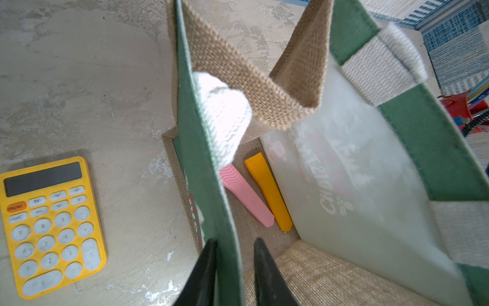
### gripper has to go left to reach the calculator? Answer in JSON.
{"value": true}

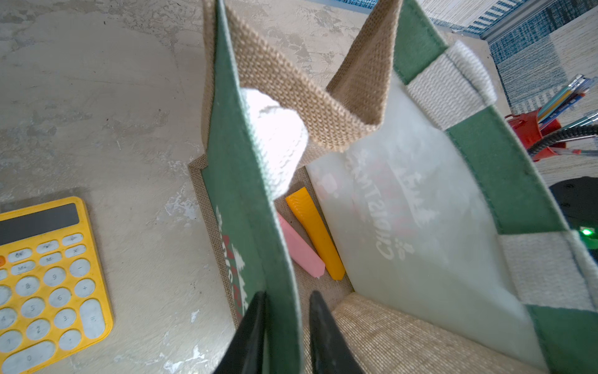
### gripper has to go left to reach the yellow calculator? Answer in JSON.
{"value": true}

